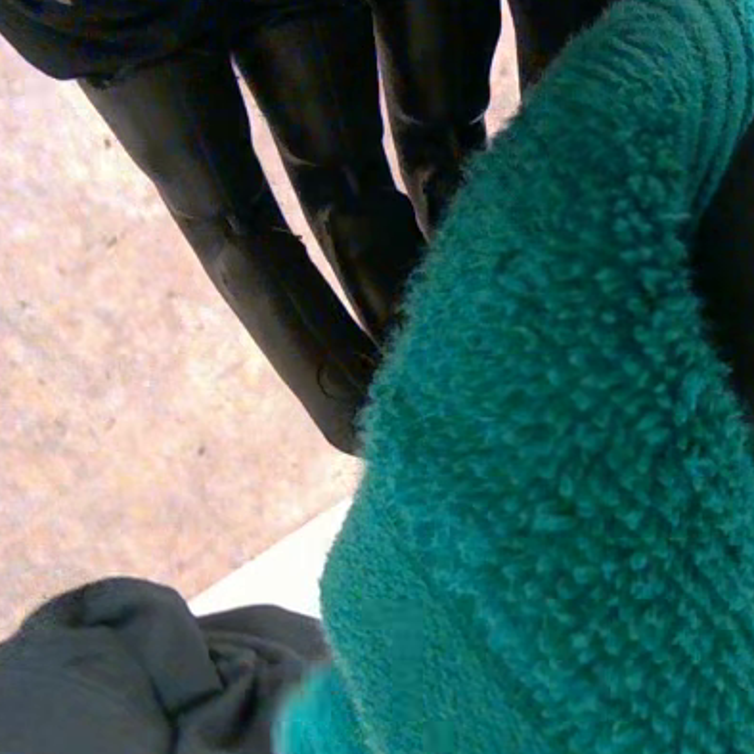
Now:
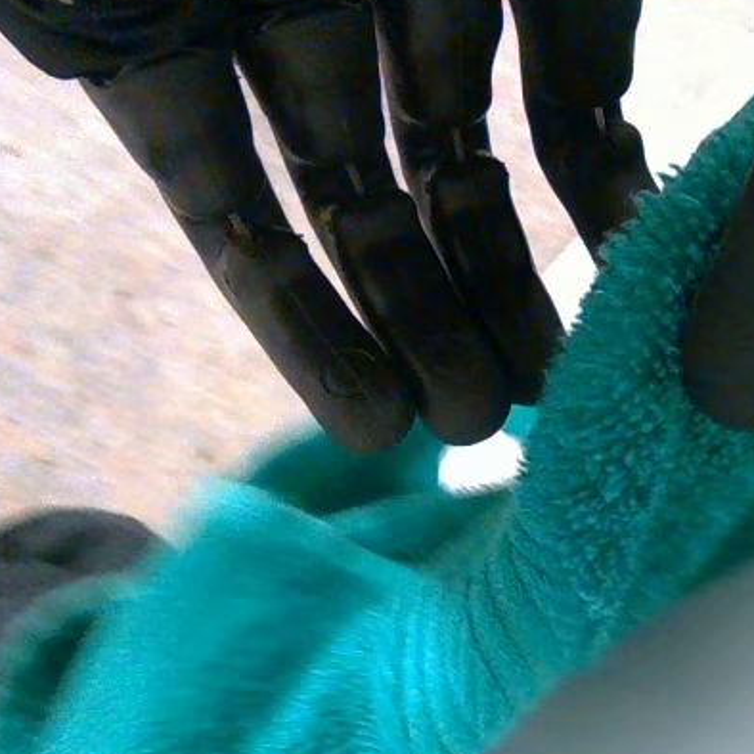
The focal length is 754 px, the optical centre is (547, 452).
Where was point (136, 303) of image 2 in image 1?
[183, 306]
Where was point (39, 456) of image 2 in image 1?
[55, 418]
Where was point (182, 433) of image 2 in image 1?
[189, 427]
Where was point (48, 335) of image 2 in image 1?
[95, 315]
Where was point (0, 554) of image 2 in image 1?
[74, 616]
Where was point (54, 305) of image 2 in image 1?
[108, 290]
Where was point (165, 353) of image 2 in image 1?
[194, 355]
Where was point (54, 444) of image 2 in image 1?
[72, 411]
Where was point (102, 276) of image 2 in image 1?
[158, 275]
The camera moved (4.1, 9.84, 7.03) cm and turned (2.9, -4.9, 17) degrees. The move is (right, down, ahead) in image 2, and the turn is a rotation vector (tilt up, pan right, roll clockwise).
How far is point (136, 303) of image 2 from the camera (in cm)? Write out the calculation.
Match in image 1: (183, 306)
Lens distortion: small
With the camera's turn undone = (183, 306) rotated by (-2.9, 4.9, -17) degrees = (241, 448)
Parallax in y = 448 - 303 = 145 px
Pixels from centre = 448 - 452 = -4 px
Depth = (focal length · move down - pixels from centre · move ahead) / parallax = (754 · 9.84 - (-4) · 7.03) / 145 = (7419.36 - (-28.12)) / 145 = 7447.48 / 145 = 51.4 cm
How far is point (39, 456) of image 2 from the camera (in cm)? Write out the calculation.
Match in image 1: (55, 418)
Lens distortion: small
With the camera's turn undone = (55, 418) rotated by (-2.9, 4.9, -17) degrees = (156, 586)
Parallax in y = 586 - 456 = 130 px
Pixels from centre = 586 - 452 = 134 px
Depth = (focal length · move down - pixels from centre · move ahead) / parallax = (754 · 9.84 - 134 · 7.03) / 130 = (7419.36 - 942.02) / 130 = 6477.34 / 130 = 49.8 cm
